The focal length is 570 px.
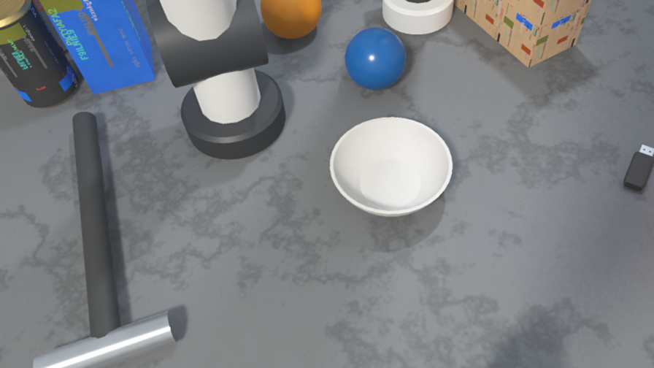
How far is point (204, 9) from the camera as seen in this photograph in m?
0.454

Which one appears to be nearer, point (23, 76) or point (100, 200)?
point (100, 200)

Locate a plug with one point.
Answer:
[639,169]

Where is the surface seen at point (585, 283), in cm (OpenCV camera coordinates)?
(22.2, 8.5, 48.8)

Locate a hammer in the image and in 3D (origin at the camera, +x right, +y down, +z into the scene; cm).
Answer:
(102, 274), at (-19.8, 8.0, 50.2)

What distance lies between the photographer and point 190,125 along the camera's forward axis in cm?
58.3

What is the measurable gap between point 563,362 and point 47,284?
17.91 inches

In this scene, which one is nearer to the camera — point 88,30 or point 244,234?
point 244,234

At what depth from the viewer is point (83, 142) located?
0.593 meters

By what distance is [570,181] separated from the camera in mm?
549

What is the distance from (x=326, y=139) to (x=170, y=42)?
19.3 cm

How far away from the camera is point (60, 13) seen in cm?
58.0

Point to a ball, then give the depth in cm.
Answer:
(375, 58), 58.9 cm

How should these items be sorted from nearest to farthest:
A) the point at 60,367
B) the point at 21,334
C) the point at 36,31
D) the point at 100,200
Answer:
1. the point at 60,367
2. the point at 21,334
3. the point at 100,200
4. the point at 36,31

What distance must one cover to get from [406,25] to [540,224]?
291mm

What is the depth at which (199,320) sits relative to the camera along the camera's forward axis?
496mm

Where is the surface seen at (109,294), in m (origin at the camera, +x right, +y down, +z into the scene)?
(-0.188, 0.096, 0.492)

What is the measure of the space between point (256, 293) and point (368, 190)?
146 mm

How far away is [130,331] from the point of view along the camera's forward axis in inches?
18.37

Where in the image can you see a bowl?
(390,166)

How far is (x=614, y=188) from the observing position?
1.776 ft
